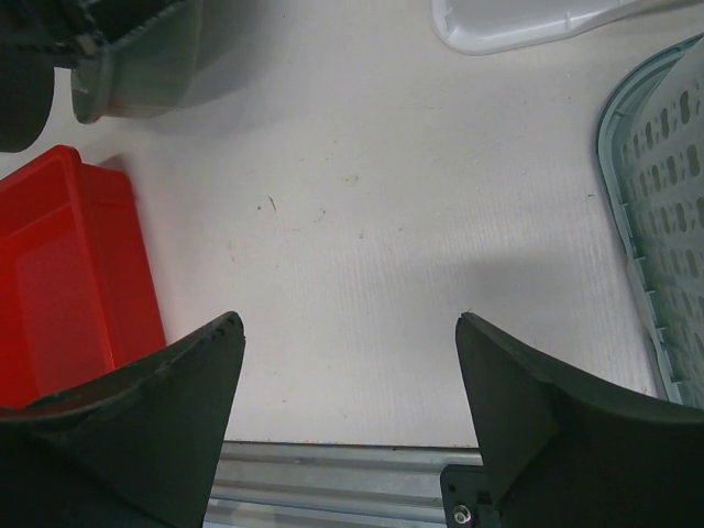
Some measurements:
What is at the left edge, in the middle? A red plastic bin
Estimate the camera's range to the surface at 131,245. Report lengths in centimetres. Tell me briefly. 46.5 cm.
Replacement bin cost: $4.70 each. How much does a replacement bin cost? A replacement bin costs $4.70.
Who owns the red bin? Can't tell from the photo
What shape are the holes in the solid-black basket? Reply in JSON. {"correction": "the basket is grey-green, not black", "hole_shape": "rounded, elongated"}
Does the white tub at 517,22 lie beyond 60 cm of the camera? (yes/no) No
